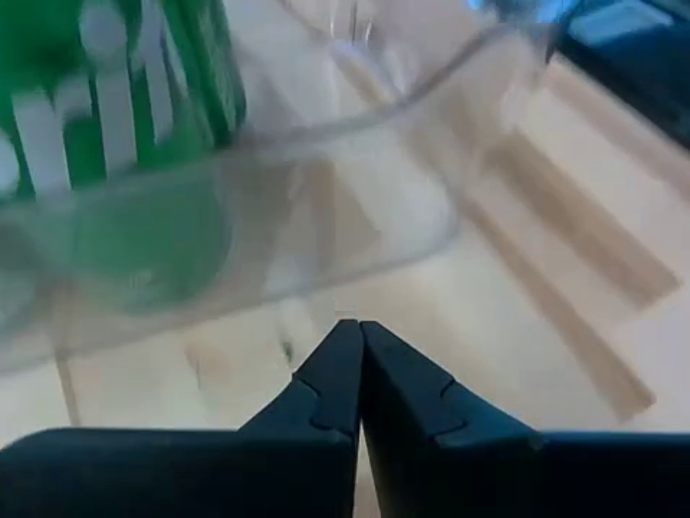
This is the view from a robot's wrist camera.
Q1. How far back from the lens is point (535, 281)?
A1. 18.5 centimeters.

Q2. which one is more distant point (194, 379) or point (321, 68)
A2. Point (321, 68).

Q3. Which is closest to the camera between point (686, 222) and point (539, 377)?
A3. Point (539, 377).

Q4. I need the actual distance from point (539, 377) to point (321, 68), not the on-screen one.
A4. 18.6 centimeters.

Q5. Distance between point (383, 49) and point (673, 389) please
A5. 20.8 centimeters.

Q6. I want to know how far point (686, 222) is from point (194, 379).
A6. 20.7 centimeters.

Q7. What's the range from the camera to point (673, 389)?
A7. 16.4 centimeters.

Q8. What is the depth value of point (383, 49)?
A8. 26.1 centimeters.

